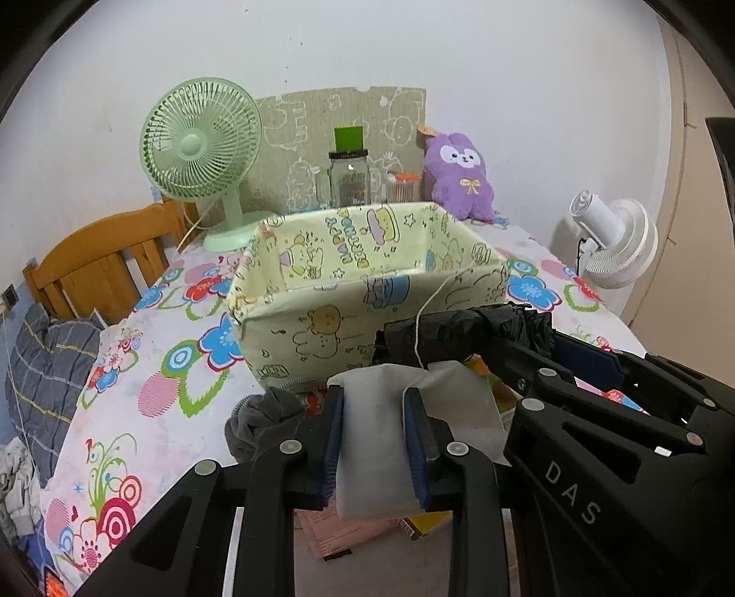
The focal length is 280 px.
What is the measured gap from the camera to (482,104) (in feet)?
1.578

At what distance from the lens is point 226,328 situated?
0.291 meters

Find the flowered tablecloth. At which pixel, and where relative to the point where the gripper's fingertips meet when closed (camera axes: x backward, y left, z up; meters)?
[152,367], offset (-0.112, 0.242, -0.017)

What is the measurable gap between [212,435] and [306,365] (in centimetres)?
10.2

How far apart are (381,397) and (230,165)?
0.426m

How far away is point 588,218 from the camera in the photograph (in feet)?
1.699

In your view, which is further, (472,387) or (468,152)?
(468,152)

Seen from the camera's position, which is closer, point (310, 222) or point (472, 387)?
point (472, 387)

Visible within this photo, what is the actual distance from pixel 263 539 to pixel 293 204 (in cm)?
66.2

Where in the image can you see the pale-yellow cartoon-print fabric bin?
(321, 285)

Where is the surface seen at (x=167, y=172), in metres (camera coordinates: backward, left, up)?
(-0.313, 0.319, 0.234)

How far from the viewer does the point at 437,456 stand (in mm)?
70

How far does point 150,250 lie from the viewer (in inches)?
22.09

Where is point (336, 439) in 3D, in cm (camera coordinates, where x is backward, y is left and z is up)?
(-8.7, 1.1, -3.9)

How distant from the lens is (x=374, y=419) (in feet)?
0.326

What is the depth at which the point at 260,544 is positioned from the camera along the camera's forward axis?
0.039 metres

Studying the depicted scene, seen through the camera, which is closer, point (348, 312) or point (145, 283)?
point (348, 312)

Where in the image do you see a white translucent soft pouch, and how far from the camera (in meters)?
(367,413), 0.101 meters

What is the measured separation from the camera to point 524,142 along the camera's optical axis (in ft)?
1.773

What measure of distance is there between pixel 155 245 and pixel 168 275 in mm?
278
